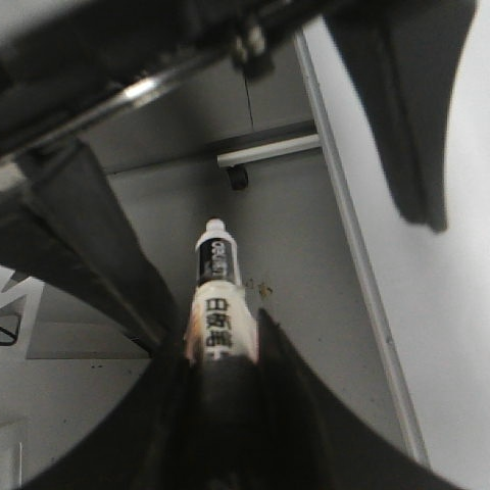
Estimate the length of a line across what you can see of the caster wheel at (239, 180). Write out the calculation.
Physical size ~ 6.8 cm
Endpoints: (235, 166), (242, 190)
Size in pixels = sqrt((242 - 235)**2 + (190 - 166)**2) = 25 px
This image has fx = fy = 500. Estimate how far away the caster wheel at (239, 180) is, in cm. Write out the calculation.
Distance from the camera = focal length * physical size / size in pixels = 500 * 6.8 / 25 = 136.0 cm
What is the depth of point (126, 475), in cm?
6.3
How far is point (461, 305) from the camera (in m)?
0.35
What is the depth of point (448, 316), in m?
0.36
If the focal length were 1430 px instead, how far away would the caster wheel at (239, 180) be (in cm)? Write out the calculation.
Distance from the camera = focal length * physical size / size in pixels = 1430 * 6.8 / 25 = 389.0 cm
